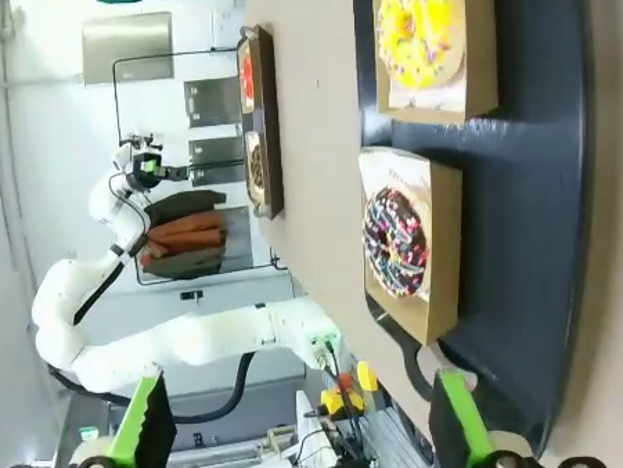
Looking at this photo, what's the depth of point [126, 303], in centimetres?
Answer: 430.5 centimetres
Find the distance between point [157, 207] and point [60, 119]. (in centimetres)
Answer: 121.8 centimetres
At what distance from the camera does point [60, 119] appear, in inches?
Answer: 158.0 inches
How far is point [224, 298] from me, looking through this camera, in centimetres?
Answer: 454.0 centimetres
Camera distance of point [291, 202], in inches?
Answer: 36.7 inches
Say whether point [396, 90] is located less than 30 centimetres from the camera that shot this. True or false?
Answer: false
